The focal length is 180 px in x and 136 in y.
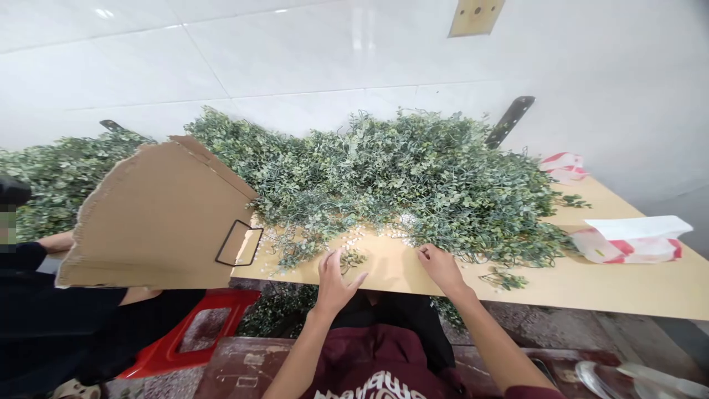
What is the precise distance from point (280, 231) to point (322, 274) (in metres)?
0.24

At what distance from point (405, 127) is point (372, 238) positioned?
1.474 ft

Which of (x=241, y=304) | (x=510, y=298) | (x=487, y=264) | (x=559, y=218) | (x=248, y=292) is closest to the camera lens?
(x=510, y=298)

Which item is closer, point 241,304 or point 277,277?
point 277,277

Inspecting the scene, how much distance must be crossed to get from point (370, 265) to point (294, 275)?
0.20m

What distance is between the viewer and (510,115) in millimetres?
539

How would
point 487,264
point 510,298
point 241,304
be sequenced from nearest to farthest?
1. point 510,298
2. point 487,264
3. point 241,304

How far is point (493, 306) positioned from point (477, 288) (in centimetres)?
93.4

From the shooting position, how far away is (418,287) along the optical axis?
0.41m

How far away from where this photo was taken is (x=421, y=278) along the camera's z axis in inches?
16.93

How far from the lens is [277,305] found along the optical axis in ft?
3.35

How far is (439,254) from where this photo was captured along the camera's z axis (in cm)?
39.6

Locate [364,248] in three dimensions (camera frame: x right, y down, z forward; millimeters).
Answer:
(49, 181, 496)

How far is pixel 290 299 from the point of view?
1.06 m

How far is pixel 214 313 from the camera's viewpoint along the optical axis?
110.1 centimetres

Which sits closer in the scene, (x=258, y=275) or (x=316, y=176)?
(x=258, y=275)

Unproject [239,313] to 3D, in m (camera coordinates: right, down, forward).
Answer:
(-0.583, 0.815, 0.949)

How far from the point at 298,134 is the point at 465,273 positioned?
784 millimetres

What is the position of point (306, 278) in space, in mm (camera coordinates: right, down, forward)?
(-102, 269, 451)

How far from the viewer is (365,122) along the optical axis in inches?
21.33

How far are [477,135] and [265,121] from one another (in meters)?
0.70

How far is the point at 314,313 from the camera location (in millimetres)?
354
